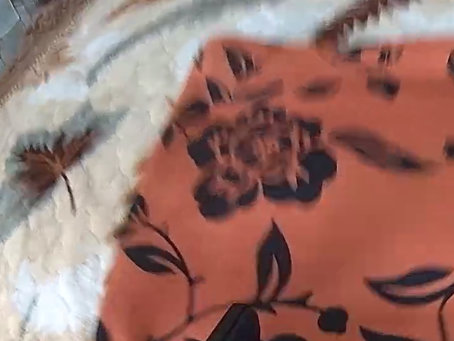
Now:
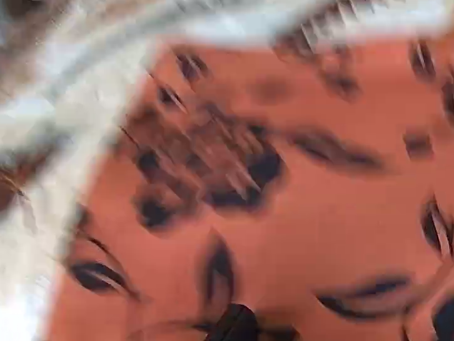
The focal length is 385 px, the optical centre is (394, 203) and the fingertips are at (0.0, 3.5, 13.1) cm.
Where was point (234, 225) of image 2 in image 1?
[287, 216]
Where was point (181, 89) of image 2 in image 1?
[230, 84]
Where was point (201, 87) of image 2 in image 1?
[248, 82]
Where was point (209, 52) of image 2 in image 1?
[252, 46]
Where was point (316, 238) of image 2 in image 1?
[363, 231]
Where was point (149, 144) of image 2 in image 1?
[200, 136]
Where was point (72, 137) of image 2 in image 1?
[113, 122]
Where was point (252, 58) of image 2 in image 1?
[294, 54]
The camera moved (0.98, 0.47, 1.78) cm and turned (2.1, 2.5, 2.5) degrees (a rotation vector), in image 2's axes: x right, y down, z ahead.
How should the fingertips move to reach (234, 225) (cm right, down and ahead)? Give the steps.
In image 1: (287, 216)
Lens distortion: too large to triangulate
Depth ≈ 13.6 cm
Right of the camera ≈ -6.1 cm
Down from the camera ≈ 0.8 cm
From the fingertips = (right, down, depth) - fingertips = (-6.1, 0.8, 13.6) - (0.0, 3.5, 13.1) = (-6.1, -2.7, 0.5) cm
Between the fingers? no
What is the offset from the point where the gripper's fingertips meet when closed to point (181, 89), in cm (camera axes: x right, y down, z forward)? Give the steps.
In image 1: (230, 84)
Lens distortion: too large to triangulate
Depth ≈ 18.3 cm
Right of the camera ≈ -11.8 cm
Down from the camera ≈ -6.3 cm
From the fingertips = (right, down, depth) - fingertips = (-11.8, -6.3, 18.3) - (0.0, 3.5, 13.1) = (-11.8, -9.8, 5.2) cm
Between the fingers? no
